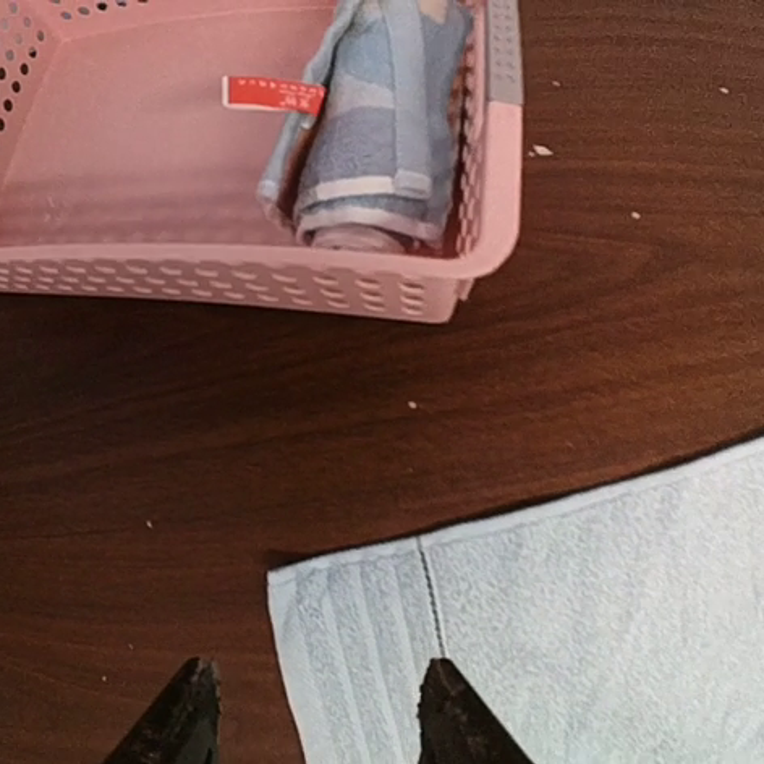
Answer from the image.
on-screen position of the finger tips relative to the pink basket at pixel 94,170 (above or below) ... Below
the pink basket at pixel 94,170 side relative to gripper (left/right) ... Left
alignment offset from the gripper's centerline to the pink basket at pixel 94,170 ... Left 12 centimeters, up 9 centimeters
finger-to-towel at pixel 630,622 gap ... 18 centimeters
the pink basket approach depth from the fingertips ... 23 centimeters
